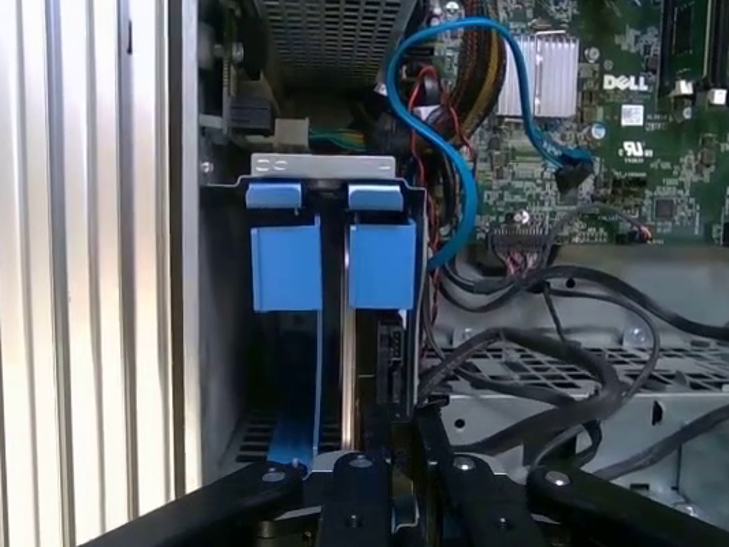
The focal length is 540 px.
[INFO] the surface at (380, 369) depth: 7.0 inches
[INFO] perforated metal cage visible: yes
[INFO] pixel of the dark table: not in the image
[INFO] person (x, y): person not found
